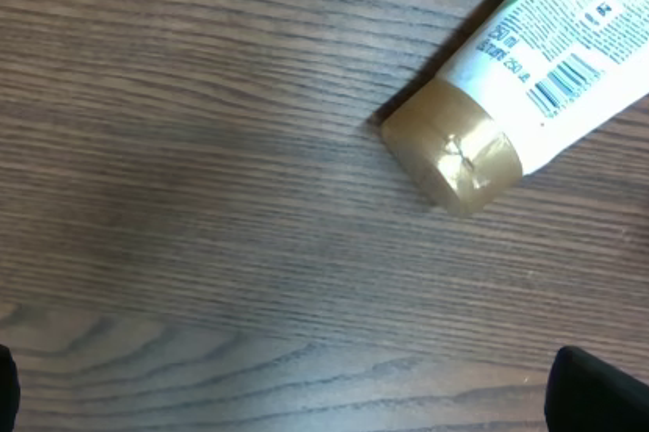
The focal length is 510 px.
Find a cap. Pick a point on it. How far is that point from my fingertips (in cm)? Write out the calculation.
Where the fingertips would meet: at (268, 375), depth: about 9.5 cm
Cap: at (448, 141), depth: about 16.8 cm
Forward = object depth - fingertip depth = 16.8 - 9.5 = 7.3 cm
Right of the fingertips: about 5.9 cm
Down from the fingertips: about -5.2 cm
Total distance = sqrt(forward^2 + right^2 + down^2) = sqrt(7.3^2 + 5.9^2 + (-5.2)^2) = 10.7 cm
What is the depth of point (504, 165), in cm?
17.0
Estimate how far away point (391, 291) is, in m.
0.23
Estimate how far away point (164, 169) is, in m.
0.22
